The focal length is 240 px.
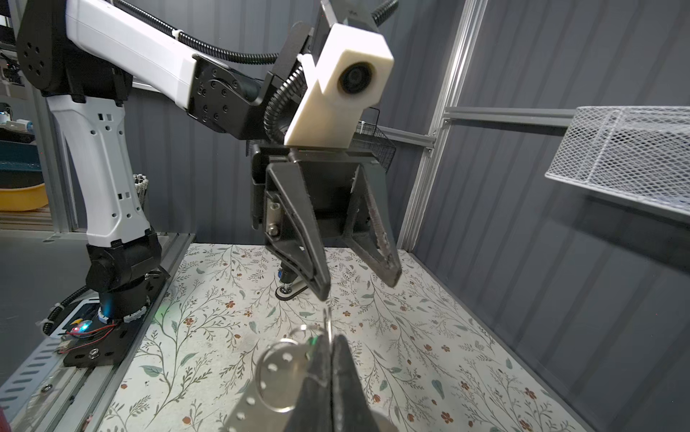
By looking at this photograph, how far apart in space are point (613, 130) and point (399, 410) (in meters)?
0.49

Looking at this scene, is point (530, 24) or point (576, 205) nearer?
point (576, 205)

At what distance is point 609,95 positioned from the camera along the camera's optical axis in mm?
431

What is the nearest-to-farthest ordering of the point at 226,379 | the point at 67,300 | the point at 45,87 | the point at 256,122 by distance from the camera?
the point at 256,122 → the point at 45,87 → the point at 226,379 → the point at 67,300

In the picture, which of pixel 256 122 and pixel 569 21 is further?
pixel 569 21

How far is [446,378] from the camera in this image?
43.9 cm

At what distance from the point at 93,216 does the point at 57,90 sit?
154 mm

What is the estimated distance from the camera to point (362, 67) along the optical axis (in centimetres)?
13.0

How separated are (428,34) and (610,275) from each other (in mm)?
689

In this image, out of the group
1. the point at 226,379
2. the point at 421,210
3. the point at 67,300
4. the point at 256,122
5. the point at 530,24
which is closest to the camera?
the point at 256,122

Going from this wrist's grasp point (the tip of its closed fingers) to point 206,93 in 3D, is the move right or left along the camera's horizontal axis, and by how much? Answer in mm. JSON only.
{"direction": "left", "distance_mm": 127}

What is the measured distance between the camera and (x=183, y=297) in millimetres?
500

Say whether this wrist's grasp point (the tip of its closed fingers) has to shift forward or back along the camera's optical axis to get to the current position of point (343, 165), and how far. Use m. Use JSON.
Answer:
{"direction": "forward", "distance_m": 0.081}

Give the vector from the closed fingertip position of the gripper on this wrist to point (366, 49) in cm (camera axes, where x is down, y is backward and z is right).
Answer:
(-12.5, -2.6, 1.8)

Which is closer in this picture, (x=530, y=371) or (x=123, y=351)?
(x=123, y=351)

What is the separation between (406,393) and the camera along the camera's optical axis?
1.308 feet

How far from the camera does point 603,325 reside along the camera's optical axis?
420 mm

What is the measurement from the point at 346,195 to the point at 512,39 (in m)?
0.72

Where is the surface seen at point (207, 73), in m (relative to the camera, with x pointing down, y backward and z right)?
(-0.129, -0.244, -0.126)

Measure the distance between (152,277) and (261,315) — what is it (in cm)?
25.4

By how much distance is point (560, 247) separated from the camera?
0.48m

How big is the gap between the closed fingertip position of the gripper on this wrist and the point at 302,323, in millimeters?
437

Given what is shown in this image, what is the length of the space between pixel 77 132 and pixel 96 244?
0.483 feet

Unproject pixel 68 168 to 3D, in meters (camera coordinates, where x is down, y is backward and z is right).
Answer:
(-0.097, -0.595, -0.650)

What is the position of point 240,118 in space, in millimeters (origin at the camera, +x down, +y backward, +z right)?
(-84, -238, -90)

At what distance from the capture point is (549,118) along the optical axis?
1.658ft

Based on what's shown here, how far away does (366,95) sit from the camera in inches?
5.59
